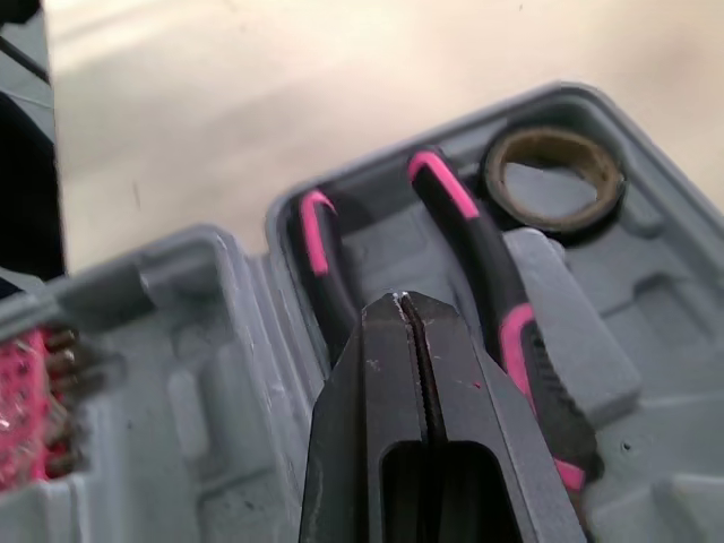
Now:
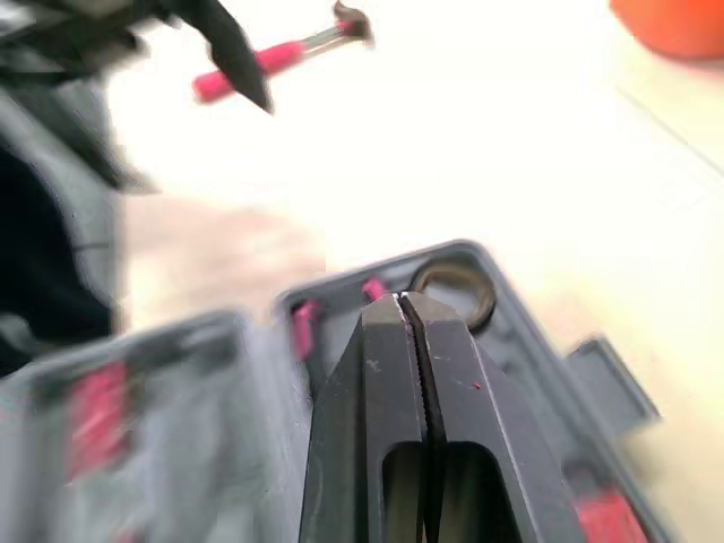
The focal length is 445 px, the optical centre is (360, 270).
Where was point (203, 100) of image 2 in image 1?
out of view
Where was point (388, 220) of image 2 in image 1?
[434, 79]
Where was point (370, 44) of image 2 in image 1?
out of view
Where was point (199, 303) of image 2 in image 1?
[167, 226]
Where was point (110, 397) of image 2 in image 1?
[32, 374]
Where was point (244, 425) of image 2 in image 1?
[236, 405]
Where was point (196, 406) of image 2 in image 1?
[164, 378]
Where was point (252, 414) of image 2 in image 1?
[247, 387]
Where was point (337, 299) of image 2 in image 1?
[366, 198]
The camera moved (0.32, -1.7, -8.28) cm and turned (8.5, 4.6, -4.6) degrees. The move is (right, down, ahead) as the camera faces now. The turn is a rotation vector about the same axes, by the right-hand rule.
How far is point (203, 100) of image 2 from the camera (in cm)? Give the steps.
Same point in image 1: out of view, so can't triangulate
Depth ≈ 35.4 cm
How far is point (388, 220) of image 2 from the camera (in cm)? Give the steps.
Same point in image 1: (434, 79)
Lens distortion: small
Corrected for the turn = (434, 79) rotated by (-8.5, -4.6, 4.6) degrees = (407, 159)
Shift in y = 159 − 220 = -61 px
Pixels from centre = 159 − 270 = -111 px
Depth = (focal length × move down − pixels from centre × move ahead) / shift = (445 × (-1.7) − (-111) × (-8.28)) / (-61) = (-756.5 − 919.08) / (-61) = -1675.58 / (-61) = 27.5 cm
